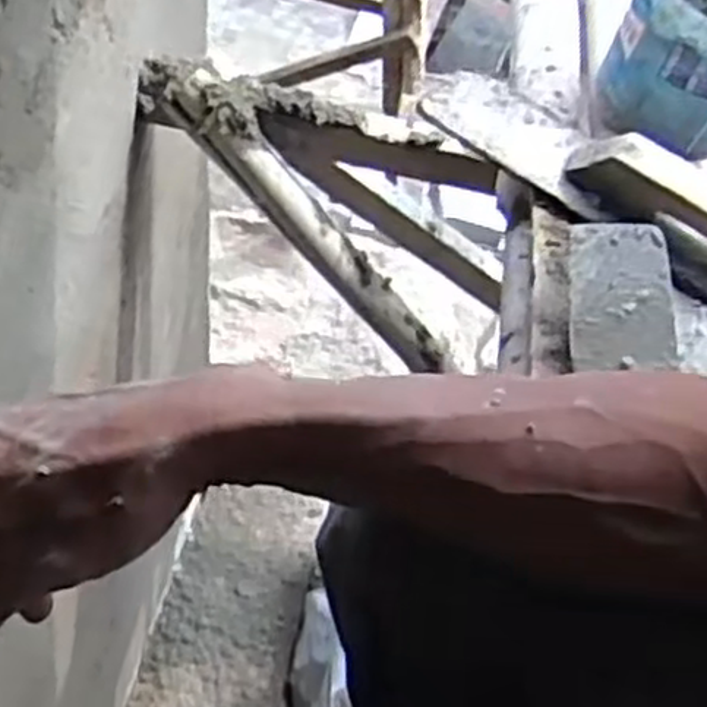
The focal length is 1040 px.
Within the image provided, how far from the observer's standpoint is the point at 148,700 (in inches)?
90.99

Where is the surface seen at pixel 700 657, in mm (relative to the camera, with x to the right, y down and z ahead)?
(137, 120, 418)

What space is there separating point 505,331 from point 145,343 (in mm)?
733

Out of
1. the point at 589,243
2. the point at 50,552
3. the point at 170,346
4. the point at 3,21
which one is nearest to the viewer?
the point at 50,552

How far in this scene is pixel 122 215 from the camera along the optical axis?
127.3cm

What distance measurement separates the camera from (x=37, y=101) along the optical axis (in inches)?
36.28

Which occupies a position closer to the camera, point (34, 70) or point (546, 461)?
point (546, 461)

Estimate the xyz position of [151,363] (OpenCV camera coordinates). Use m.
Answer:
(-0.314, 0.016, 1.600)

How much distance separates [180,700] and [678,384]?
213.4 cm

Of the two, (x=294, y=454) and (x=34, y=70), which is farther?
(x=34, y=70)

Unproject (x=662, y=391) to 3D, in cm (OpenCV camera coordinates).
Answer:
(11.9, 1.5, 40.5)

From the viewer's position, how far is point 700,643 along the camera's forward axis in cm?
42.0

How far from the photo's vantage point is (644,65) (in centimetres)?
106.1

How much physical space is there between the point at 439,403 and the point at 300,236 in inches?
34.93

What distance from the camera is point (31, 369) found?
105.9cm

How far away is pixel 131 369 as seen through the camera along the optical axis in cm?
152.4

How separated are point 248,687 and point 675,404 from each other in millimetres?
2140

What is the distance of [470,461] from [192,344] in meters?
1.415

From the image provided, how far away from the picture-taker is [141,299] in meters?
1.496

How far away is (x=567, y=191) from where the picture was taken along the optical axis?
101.8 cm

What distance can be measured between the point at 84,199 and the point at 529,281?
0.495 metres

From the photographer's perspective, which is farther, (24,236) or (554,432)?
(24,236)

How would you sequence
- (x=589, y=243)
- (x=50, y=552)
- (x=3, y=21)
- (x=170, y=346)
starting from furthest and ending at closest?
(x=170, y=346) > (x=589, y=243) > (x=3, y=21) > (x=50, y=552)
